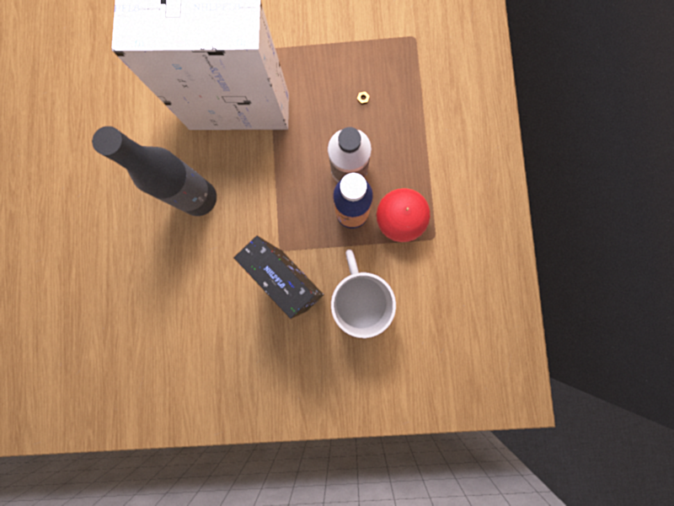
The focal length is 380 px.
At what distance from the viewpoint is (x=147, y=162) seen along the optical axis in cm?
42.5

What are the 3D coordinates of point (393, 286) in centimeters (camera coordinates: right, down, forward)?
(8.6, 5.1, 58.2)

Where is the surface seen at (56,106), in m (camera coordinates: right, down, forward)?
(-0.465, -0.242, 0.629)

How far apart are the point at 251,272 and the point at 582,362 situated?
692mm

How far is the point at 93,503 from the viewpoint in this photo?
25.71 inches

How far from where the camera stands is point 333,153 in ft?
1.68

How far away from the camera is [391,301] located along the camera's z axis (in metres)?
0.51

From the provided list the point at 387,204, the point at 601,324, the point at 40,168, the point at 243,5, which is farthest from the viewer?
the point at 601,324

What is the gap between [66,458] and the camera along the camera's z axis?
0.86 meters

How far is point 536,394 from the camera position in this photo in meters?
0.56

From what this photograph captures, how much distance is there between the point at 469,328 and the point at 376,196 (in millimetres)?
245

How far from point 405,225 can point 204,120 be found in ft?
1.13

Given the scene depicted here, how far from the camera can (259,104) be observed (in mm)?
529

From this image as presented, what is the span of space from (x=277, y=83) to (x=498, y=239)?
0.40m

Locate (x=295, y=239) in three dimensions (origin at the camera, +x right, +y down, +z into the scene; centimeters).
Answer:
(-6.5, -2.0, 59.3)

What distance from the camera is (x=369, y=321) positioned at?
1.883 feet

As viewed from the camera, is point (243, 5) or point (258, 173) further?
point (258, 173)

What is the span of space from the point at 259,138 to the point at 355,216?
232 millimetres

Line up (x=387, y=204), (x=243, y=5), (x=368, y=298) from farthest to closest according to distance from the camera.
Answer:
(x=368, y=298)
(x=387, y=204)
(x=243, y=5)

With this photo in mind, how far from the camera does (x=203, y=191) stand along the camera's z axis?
0.55m

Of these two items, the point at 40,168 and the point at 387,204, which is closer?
the point at 387,204

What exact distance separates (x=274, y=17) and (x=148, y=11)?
27.2 centimetres

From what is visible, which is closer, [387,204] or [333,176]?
[387,204]
